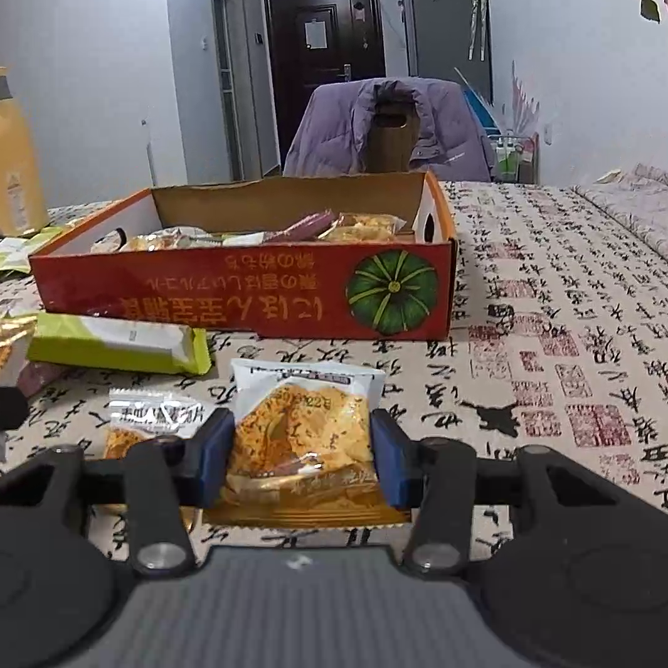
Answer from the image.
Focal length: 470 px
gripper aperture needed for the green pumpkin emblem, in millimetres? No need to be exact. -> ~56 mm
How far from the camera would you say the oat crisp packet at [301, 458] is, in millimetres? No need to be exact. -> ~127 mm
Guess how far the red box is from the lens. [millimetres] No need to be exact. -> ~301 mm
